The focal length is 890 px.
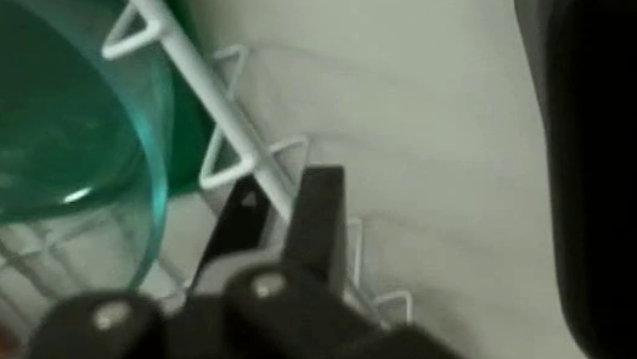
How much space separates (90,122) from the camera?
0.32 meters

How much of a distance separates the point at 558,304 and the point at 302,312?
0.31 metres

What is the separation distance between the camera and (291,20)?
0.32m

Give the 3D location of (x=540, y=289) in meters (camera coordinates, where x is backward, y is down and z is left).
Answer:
(-0.391, 0.048, -0.098)

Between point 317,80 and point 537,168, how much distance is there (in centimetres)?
9.6

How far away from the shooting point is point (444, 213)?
1.213ft

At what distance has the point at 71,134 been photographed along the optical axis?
32.6 centimetres

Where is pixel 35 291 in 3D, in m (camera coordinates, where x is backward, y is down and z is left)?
(-0.383, 0.045, 0.114)

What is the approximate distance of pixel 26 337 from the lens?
39.2cm

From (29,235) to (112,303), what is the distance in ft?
0.87

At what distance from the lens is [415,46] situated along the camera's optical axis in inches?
12.85

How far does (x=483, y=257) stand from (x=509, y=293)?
0.081ft

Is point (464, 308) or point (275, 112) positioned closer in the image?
point (275, 112)

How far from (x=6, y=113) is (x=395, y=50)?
0.457 feet

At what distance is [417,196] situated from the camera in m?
0.36

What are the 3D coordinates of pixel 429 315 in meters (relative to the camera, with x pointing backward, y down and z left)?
(-0.401, 0.060, -0.050)

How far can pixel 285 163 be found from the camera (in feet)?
1.17

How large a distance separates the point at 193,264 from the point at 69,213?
59 mm

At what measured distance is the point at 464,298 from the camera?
396mm
